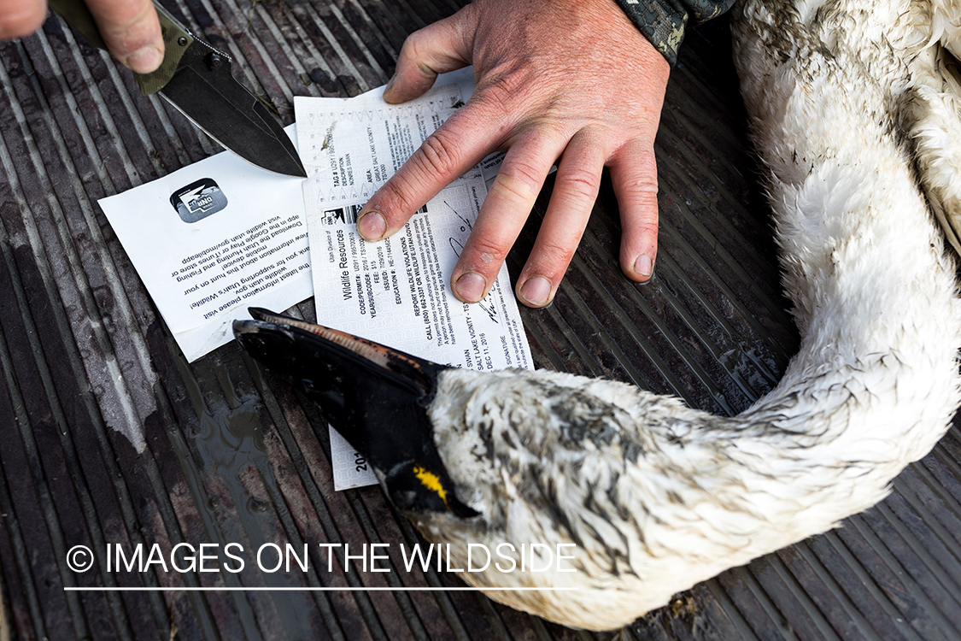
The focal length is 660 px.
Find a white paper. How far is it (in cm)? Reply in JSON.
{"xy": [404, 259], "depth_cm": 31.7}
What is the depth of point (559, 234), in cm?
30.0
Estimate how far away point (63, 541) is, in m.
0.266
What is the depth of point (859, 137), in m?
0.285
